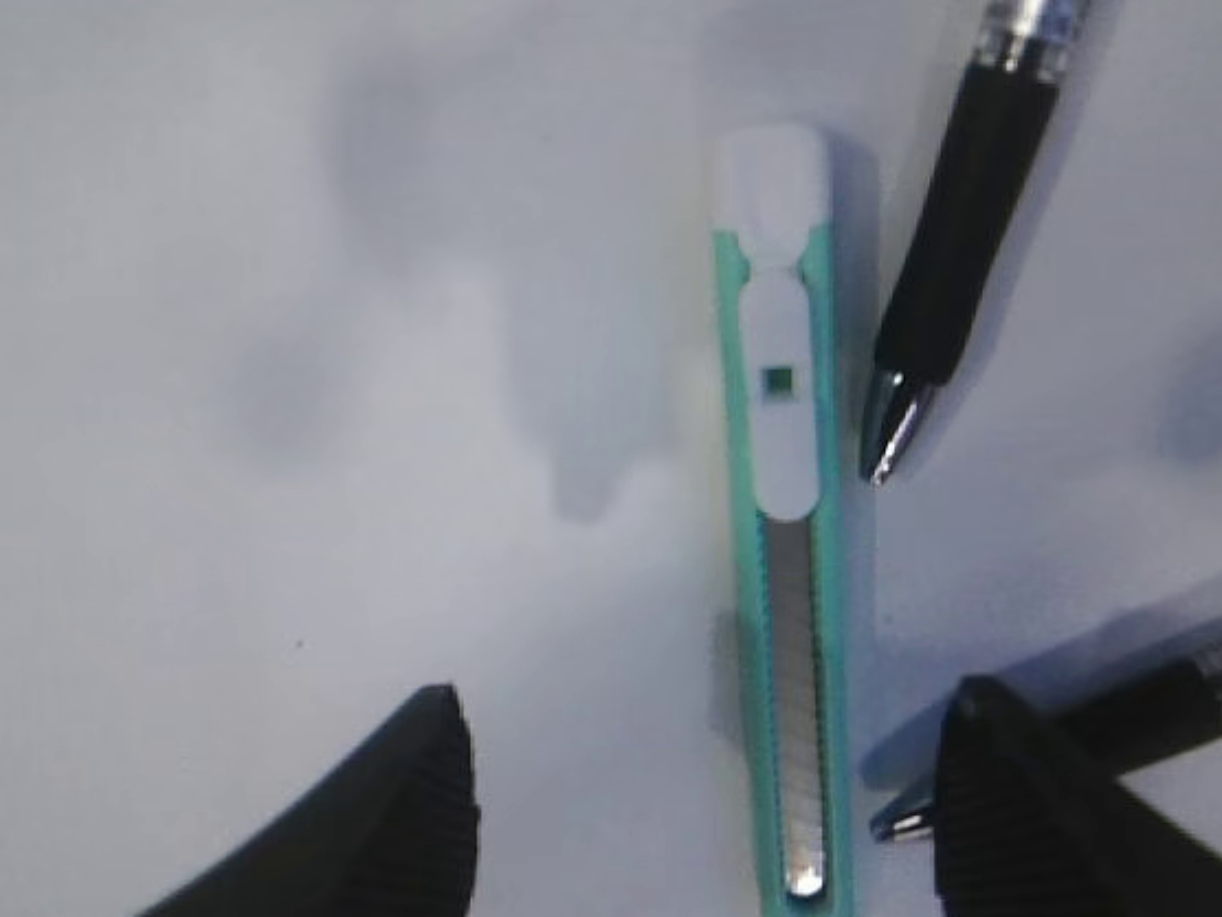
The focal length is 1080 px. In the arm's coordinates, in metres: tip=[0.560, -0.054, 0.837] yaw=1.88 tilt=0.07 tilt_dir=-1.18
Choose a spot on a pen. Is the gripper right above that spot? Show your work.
Pen: at (1014, 75)
Where the gripper would land: (712, 534)
Offset right in the image ≈ 0.036 m
Offset up in the image ≈ 0.064 m
Image right, in the arm's axes = (cos(yaw), sin(yaw)) = (cos(1.88), sin(1.88)) = (-0.304, 0.953)
Image up, in the arm's axes = (-sin(yaw), cos(yaw)) = (-0.953, -0.304)
Move = offset right × image right + offset up × image up = 0.036 × (-0.304, 0.953) + 0.064 × (-0.953, -0.304) = (-0.072, 0.015) m
Goal = tip + move = (0.560, -0.054) + (-0.072, 0.015) = (0.488, -0.039) m
Distance to move = √((-0.072)² + 0.015²) = 0.074 m
Lined up (within 0.02 m)? 0.074 ≥ 0.02, so no
